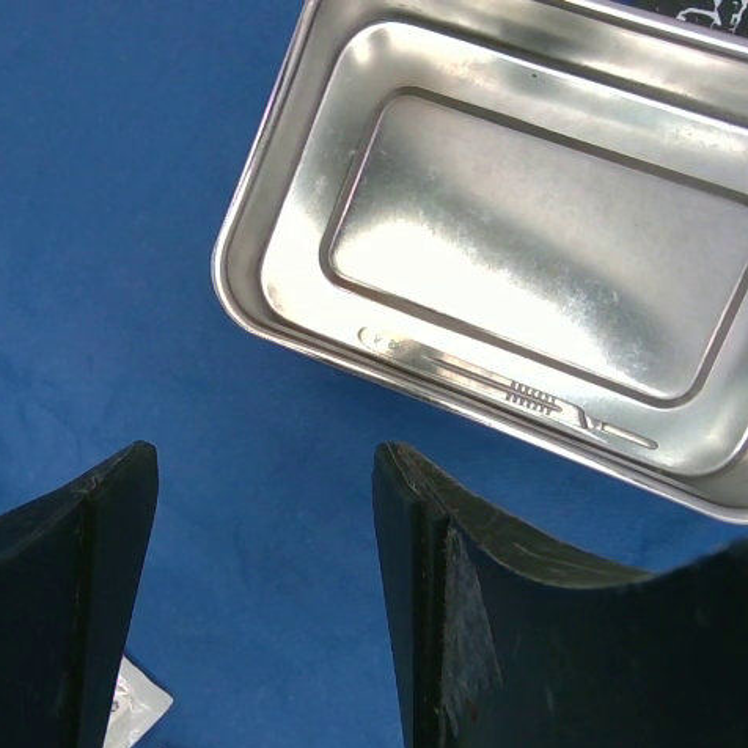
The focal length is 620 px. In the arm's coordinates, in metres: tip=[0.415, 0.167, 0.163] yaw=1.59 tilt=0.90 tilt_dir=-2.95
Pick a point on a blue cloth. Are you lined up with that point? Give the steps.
Blue cloth: at (18, 165)
Going straight down, the gripper lands at: (330, 419)
Error right in the image ≈ -0.157 m
Error up in the image ≈ 0.125 m
Image right, in the arm's axes = (cos(yaw), sin(yaw)) = (cos(1.59), sin(1.59)) = (-0.019, 1.000)
Image up, in the arm's axes = (-sin(yaw), cos(yaw)) = (-1.000, -0.019)
Move = error right * image right + error up * image up = -0.157 * (-0.019, 1.000) + 0.125 * (-1.000, -0.019) = (-0.122, -0.159) m
Target = tip + move = (0.415, 0.167) + (-0.122, -0.159) = (0.293, 0.008) m
Distance to move = sqrt((-0.122)^2 + (-0.159)^2) = 0.200 m
Lined up (within 0.02 m)? 0.200 >= 0.02, so no
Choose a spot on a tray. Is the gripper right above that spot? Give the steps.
Tray: at (513, 211)
Going straight down, the gripper lands at: (330, 419)
Error right in the image ≈ 0.080 m
Error up in the image ≈ 0.092 m
Image right, in the arm's axes = (cos(yaw), sin(yaw)) = (cos(1.59), sin(1.59)) = (-0.019, 1.000)
Image up, in the arm's axes = (-sin(yaw), cos(yaw)) = (-1.000, -0.019)
Move = error right * image right + error up * image up = 0.080 * (-0.019, 1.000) + 0.092 * (-1.000, -0.019) = (-0.094, 0.078) m
Target = tip + move = (0.415, 0.167) + (-0.094, 0.078) = (0.321, 0.245) m
Distance to move = sqrt((-0.094)^2 + 0.078^2) = 0.122 m
Lined up (within 0.02 m)? 0.122 >= 0.02, so no
